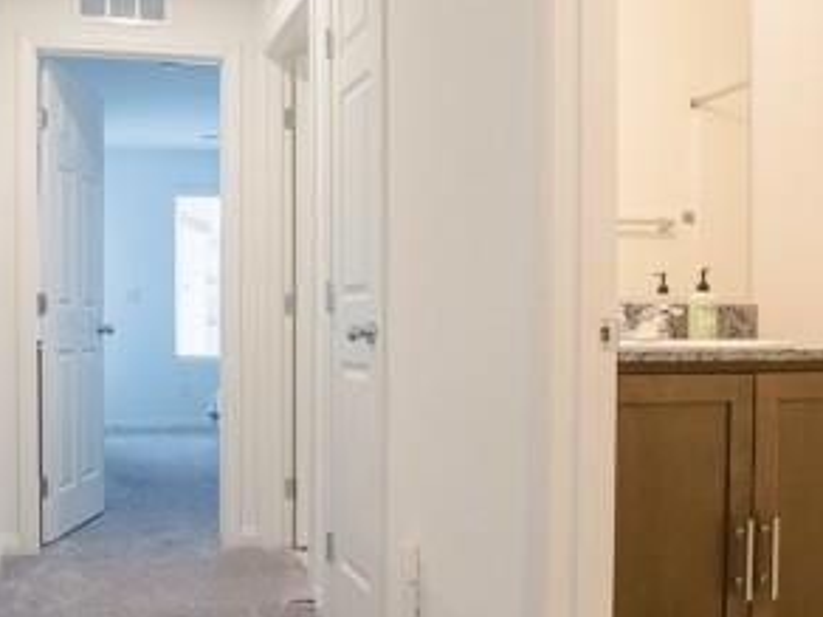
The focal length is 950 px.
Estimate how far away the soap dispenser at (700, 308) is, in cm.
241.5
